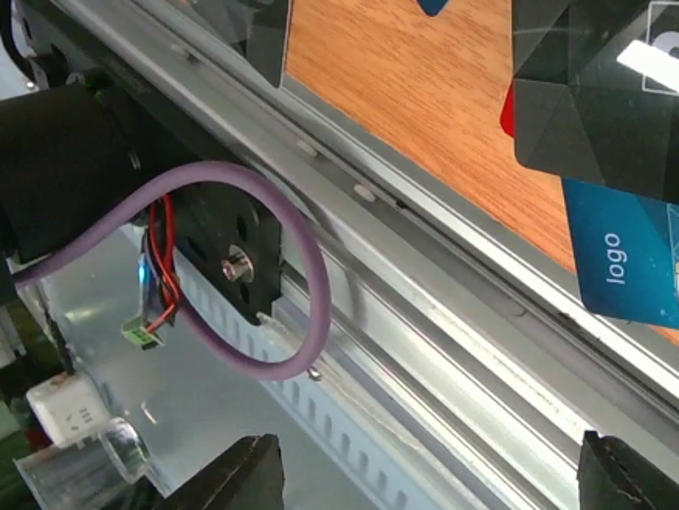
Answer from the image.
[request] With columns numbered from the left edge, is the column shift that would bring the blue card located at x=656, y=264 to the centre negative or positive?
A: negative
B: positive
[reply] A: negative
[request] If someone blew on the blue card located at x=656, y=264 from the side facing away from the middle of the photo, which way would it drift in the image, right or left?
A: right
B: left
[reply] B: left
